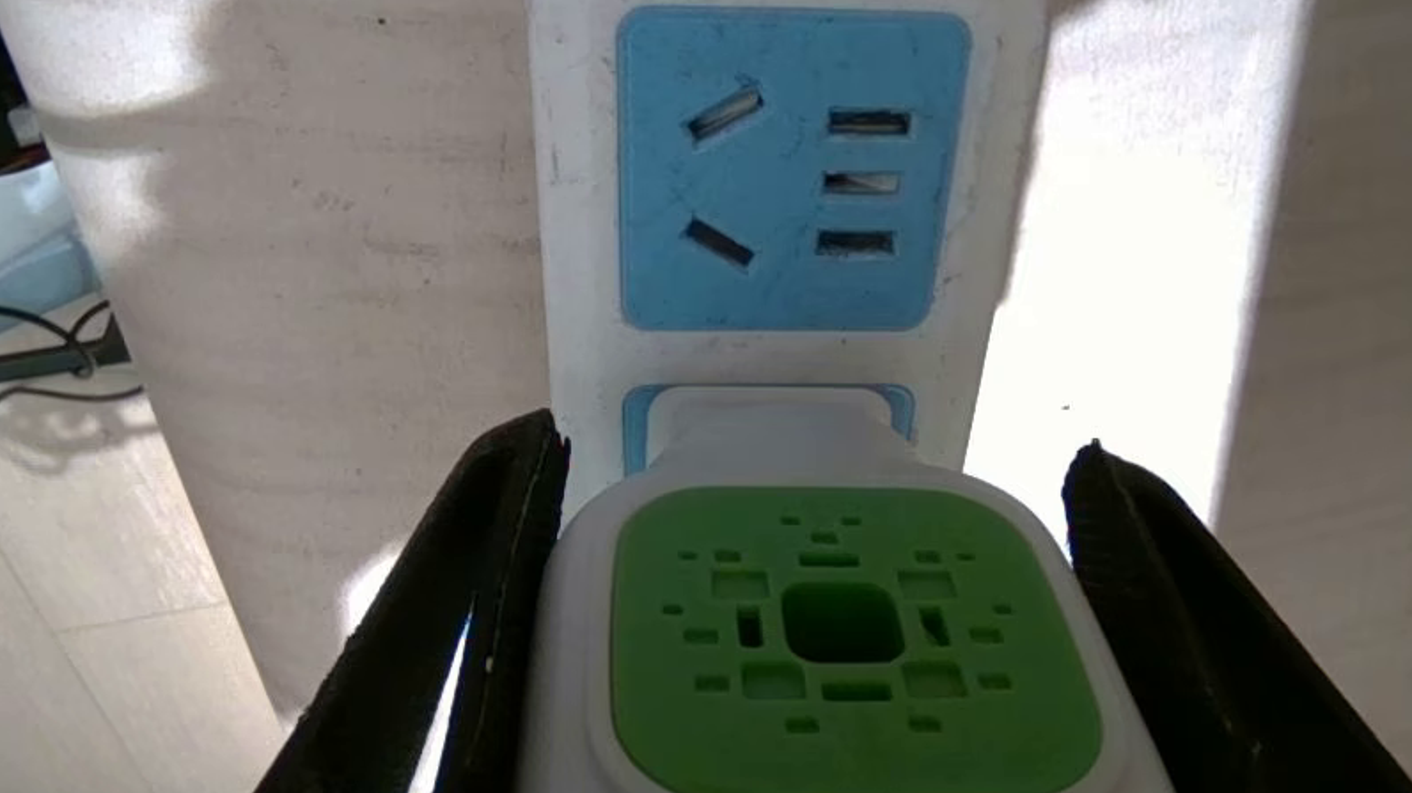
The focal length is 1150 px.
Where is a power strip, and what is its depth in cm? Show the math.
Location: (786, 16)
Edge pixels: (539, 192), (1024, 163)
Size in pixels = √((1024 − 539)² + (192 − 163)²) = 486 px
Physical size ≈ 5.2 cm
Distance = focal length × physical size ÷ size in pixels = 1150 × 5.2 ÷ 486 = 12.3 cm
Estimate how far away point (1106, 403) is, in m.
0.219
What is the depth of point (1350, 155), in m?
0.193
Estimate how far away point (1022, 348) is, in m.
0.211
